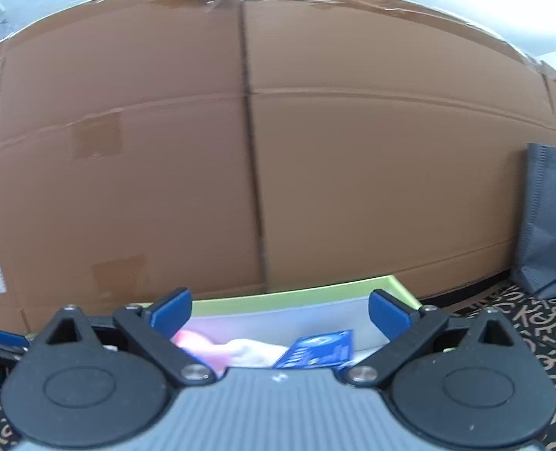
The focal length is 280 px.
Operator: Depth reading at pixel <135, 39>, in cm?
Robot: 25.3
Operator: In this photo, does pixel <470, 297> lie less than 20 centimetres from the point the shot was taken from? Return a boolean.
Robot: false
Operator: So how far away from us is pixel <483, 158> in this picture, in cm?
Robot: 36.3
